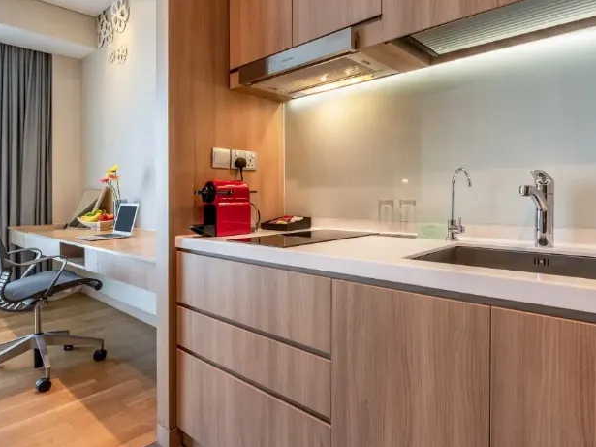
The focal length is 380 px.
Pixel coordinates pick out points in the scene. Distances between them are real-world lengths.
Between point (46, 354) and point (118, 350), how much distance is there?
19.6 inches

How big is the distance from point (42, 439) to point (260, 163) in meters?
1.55

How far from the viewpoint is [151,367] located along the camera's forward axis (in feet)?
8.08

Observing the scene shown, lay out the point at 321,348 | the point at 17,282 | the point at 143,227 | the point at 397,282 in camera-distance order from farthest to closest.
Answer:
the point at 143,227 > the point at 17,282 > the point at 321,348 > the point at 397,282

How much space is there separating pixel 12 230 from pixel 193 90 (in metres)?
2.95

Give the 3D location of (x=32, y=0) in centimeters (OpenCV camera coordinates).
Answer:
(-239, -201, 331)

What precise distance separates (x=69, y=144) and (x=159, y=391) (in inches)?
134

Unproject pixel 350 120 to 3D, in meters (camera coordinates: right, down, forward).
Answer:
(0.26, -0.51, 1.82)

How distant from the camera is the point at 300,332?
1.15 meters

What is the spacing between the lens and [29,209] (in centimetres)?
383

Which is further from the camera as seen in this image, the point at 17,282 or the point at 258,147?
the point at 17,282

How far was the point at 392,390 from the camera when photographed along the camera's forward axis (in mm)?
959

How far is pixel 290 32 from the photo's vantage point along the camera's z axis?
1455mm

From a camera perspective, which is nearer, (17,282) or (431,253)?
(431,253)

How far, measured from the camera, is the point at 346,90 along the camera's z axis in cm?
183

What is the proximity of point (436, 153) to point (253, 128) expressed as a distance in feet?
2.94

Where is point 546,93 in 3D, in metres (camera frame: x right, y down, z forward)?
(0.86, -0.45, 1.26)

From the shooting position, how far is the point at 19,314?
11.4 ft

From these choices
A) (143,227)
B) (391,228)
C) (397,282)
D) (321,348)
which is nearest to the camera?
(397,282)

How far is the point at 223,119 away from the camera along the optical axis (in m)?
1.73

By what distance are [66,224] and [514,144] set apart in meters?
3.95

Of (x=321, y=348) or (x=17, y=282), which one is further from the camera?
(x=17, y=282)

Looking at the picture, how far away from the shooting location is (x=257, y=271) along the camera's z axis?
1.26 m
